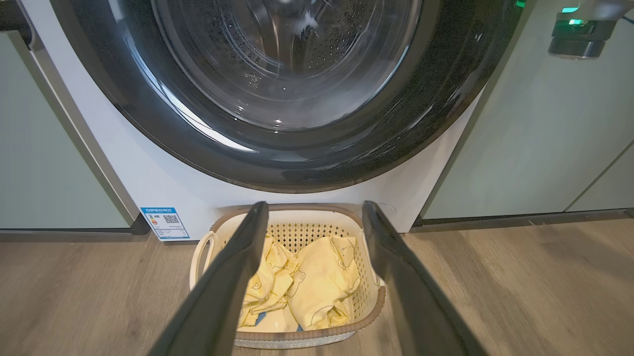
Q1. Check whether the camera can see a cream basket.
A1. yes

Q2. Give a pixel on the white washing machine, and its distance along the optical axis in centimeters.
A2. (163, 182), 43.5 centimeters

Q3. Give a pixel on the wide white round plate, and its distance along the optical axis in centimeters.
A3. not in this picture

Q4. Of the spot at (497, 99) and the blue label sticker, which sits deeper in the scene?
A4. the blue label sticker

